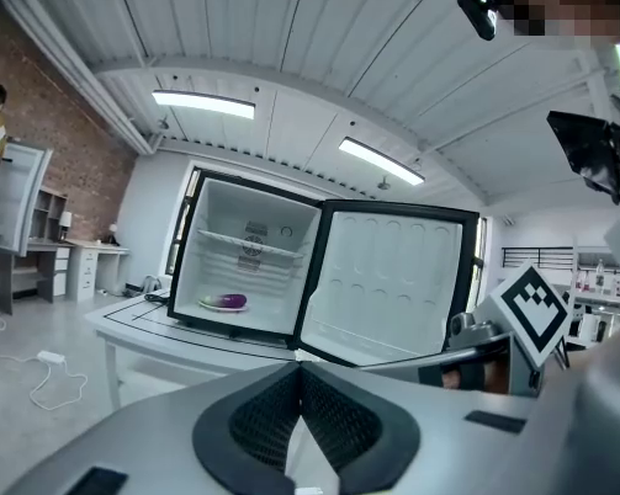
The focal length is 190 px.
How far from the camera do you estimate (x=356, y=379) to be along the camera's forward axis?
77 mm

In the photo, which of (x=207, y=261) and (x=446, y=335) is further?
(x=207, y=261)

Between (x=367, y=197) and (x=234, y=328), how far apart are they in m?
4.009

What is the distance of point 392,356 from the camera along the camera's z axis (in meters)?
0.390

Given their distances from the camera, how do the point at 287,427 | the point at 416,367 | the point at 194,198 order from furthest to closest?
1. the point at 194,198
2. the point at 416,367
3. the point at 287,427

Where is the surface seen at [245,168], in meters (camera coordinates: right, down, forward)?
(-1.199, -1.551, 3.376)

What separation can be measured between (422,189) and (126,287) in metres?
5.640

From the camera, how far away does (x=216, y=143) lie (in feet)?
9.928

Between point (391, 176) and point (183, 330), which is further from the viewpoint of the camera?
point (391, 176)

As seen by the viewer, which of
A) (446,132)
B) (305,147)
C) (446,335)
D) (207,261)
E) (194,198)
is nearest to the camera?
(446,335)

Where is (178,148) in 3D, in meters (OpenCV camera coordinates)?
(-2.453, -1.983, 2.928)

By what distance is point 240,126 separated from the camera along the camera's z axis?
2.505 meters

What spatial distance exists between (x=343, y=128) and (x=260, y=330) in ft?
8.452

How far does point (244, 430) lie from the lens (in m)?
0.050

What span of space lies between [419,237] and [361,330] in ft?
0.917

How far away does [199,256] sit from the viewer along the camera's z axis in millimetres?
608

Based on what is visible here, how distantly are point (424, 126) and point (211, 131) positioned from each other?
121.13 inches

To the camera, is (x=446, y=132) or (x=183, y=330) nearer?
(x=183, y=330)

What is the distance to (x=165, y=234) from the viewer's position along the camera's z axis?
9.389ft

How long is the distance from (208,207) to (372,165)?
292.6cm

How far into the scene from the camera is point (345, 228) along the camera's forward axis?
533 millimetres

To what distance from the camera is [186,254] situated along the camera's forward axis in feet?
1.608

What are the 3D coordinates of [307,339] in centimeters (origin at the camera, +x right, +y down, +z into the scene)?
(-0.4, 24.9, 46.8)
